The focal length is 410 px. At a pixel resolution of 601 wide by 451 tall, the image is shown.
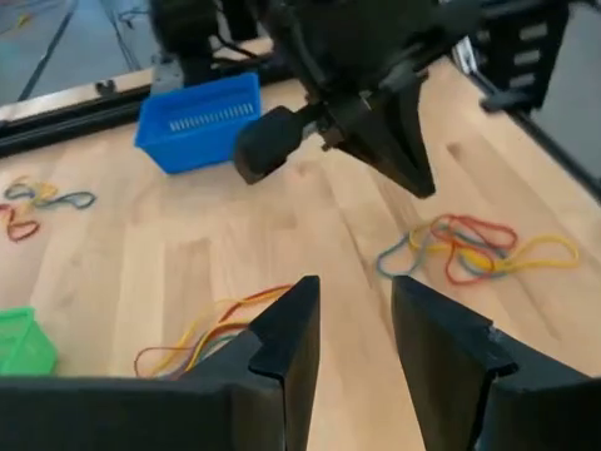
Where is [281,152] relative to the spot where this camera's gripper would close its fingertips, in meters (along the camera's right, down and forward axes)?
(-0.027, -0.062, 0.122)

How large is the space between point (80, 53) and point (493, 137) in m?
3.715

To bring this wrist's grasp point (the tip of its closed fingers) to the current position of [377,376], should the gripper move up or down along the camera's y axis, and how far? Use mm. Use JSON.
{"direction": "down", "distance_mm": 93}

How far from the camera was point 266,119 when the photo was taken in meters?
0.231

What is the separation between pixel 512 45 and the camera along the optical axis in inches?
25.27

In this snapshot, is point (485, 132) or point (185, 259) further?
point (485, 132)

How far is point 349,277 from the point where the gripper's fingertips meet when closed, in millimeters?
259

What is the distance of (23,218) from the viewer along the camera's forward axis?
520 mm

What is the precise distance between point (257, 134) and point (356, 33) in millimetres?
78

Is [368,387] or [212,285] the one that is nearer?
[368,387]

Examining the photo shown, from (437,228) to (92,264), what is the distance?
1.179 feet

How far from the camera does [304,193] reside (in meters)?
0.451

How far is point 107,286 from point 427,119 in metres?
0.410

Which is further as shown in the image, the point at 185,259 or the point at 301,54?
the point at 185,259

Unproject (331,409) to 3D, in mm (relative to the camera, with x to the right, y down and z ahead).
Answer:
(22, 133, 291)

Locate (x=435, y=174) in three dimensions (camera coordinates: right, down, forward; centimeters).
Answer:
(14.5, -5.5, 43.1)

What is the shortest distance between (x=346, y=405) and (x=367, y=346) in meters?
0.048

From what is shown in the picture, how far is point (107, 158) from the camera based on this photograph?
578mm

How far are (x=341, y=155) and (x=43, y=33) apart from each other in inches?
177.33

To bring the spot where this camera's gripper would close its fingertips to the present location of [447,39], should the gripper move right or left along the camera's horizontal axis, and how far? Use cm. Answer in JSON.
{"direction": "right", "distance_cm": 7.8}

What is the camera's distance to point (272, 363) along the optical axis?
61 mm

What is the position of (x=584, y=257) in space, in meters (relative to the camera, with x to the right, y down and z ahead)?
(0.241, 0.027, 0.330)

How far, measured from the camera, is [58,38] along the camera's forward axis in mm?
3688

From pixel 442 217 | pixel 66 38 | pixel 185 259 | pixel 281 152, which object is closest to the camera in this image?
pixel 281 152

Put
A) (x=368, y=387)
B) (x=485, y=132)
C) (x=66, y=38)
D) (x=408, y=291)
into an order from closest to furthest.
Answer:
1. (x=408, y=291)
2. (x=368, y=387)
3. (x=485, y=132)
4. (x=66, y=38)

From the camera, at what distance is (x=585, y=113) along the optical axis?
5.174ft

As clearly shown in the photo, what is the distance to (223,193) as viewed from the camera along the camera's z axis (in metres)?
0.477
